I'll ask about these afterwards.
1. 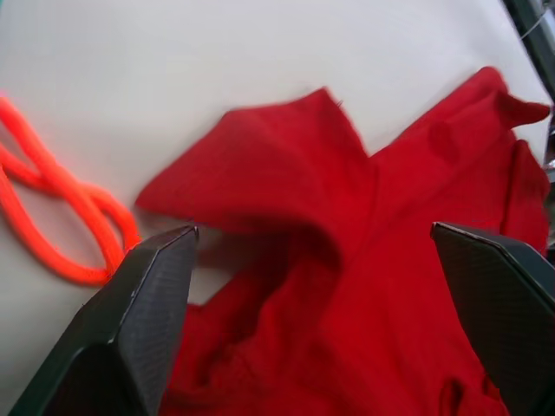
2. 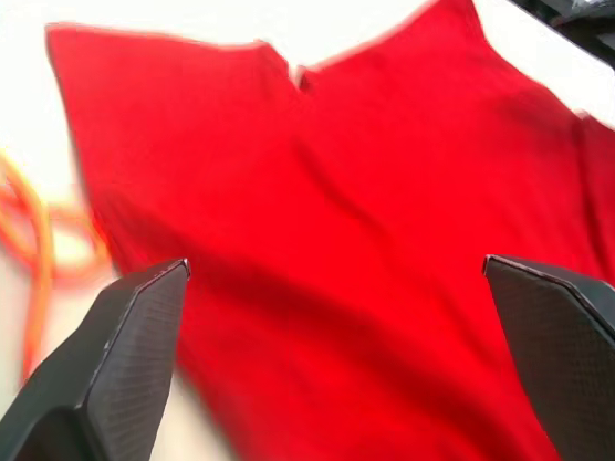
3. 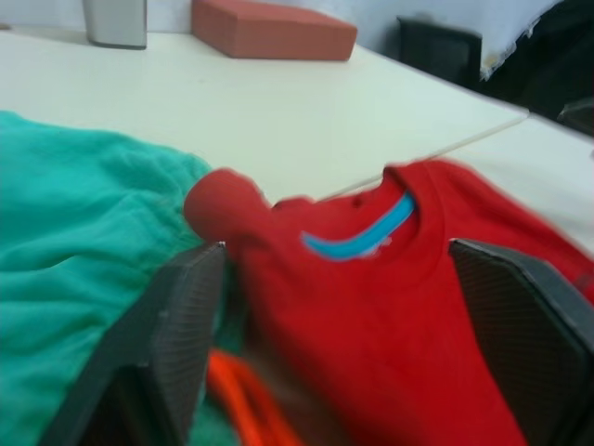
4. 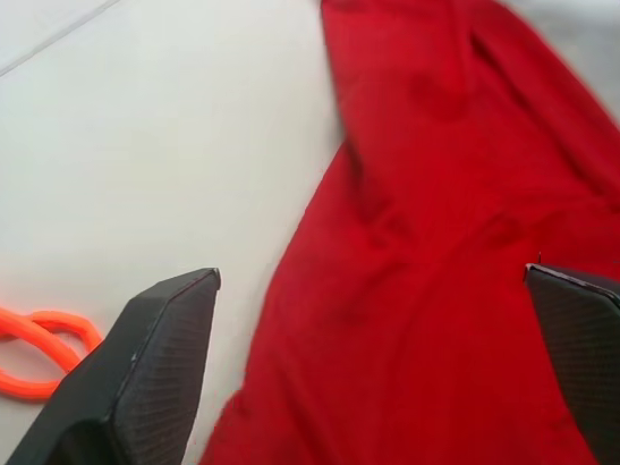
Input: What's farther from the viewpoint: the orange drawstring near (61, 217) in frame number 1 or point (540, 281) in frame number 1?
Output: The orange drawstring near (61, 217) in frame number 1
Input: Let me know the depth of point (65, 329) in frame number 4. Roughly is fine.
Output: 0.15 metres
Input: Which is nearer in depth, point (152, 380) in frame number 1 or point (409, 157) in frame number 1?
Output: Point (152, 380) in frame number 1
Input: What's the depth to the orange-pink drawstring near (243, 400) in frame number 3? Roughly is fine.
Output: 0.11 metres
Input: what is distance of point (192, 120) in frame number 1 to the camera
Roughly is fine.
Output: 0.14 metres
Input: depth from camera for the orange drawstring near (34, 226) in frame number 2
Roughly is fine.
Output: 0.14 metres
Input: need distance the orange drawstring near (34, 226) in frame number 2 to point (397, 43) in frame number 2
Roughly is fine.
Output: 0.30 metres
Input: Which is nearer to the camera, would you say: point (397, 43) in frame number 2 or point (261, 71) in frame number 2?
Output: Point (261, 71) in frame number 2
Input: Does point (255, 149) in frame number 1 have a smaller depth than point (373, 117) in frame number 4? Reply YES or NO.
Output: YES
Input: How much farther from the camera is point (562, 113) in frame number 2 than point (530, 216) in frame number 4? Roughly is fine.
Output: 0.15 metres
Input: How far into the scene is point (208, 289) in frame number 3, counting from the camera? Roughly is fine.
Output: 0.09 metres
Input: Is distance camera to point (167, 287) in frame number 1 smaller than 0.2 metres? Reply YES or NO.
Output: YES
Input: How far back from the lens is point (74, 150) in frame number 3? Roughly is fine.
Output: 0.19 metres
